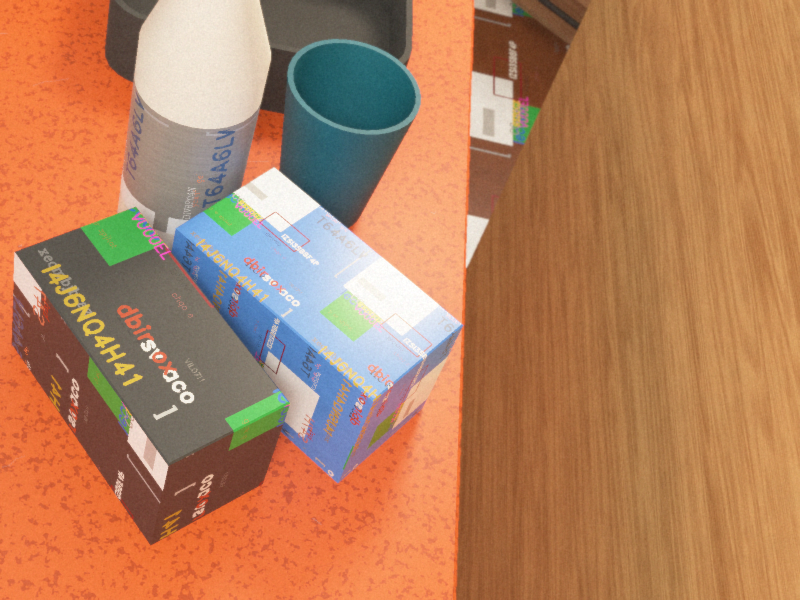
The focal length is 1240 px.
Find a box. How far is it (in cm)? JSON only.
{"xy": [318, 317], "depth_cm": 56.7}
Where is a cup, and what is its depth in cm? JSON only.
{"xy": [351, 101], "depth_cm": 69.4}
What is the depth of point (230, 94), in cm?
55.2
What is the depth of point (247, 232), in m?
0.587
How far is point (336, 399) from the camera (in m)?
0.564
